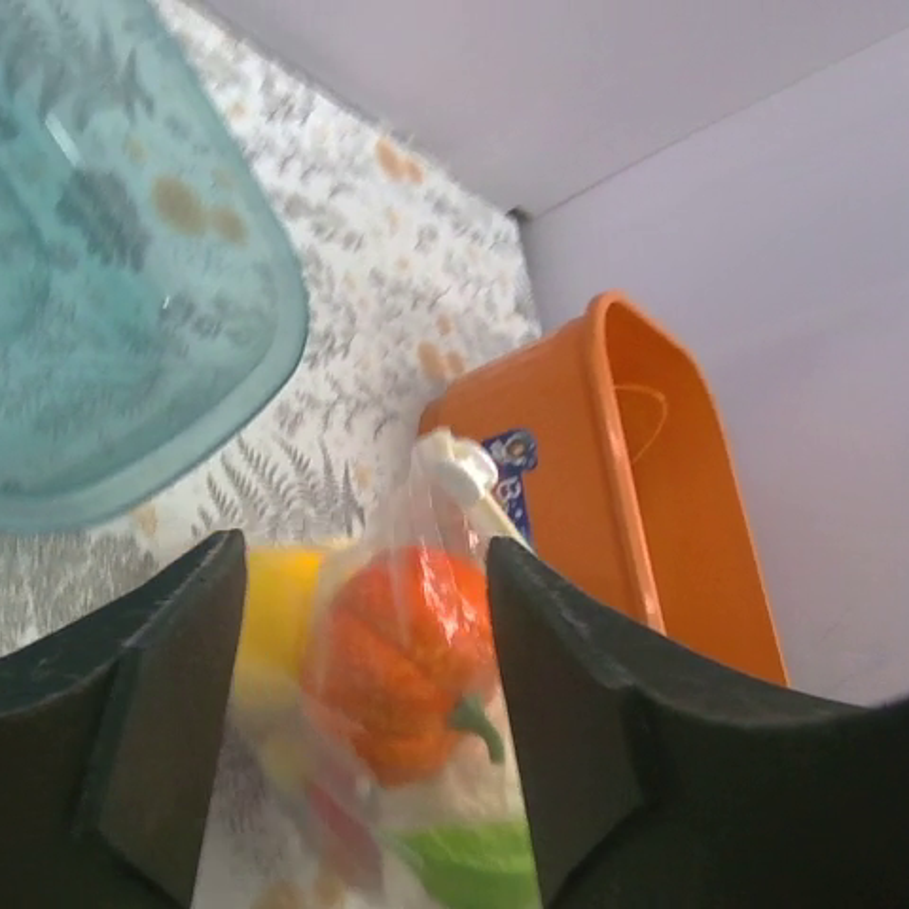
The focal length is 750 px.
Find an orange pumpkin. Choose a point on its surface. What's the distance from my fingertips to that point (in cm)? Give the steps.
Where the fingertips would meet: at (364, 551), depth ≈ 14.9 cm
Orange pumpkin: at (400, 677), depth ≈ 22.3 cm
Forward = object depth - fingertip depth = 22.3 - 14.9 = 7.4 cm
Right of the fingertips ≈ 1.0 cm
Down from the fingertips ≈ 4.7 cm
Distance = sqrt(forward^2 + right^2 + down^2) = sqrt(7.4^2 + 1.0^2 + 4.7^2) = 8.8 cm
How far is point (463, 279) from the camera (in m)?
0.738
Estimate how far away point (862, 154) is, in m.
0.706
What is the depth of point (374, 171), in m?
0.664
